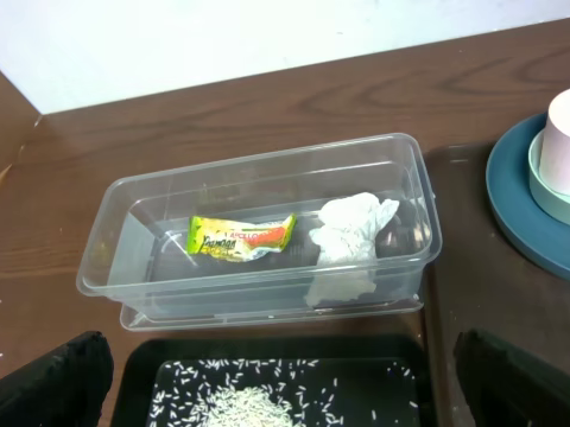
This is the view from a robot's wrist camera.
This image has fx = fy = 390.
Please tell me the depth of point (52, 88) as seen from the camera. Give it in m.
0.689
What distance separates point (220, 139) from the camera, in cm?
56.8
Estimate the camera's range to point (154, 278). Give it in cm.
43.8
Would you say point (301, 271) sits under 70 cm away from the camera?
Yes
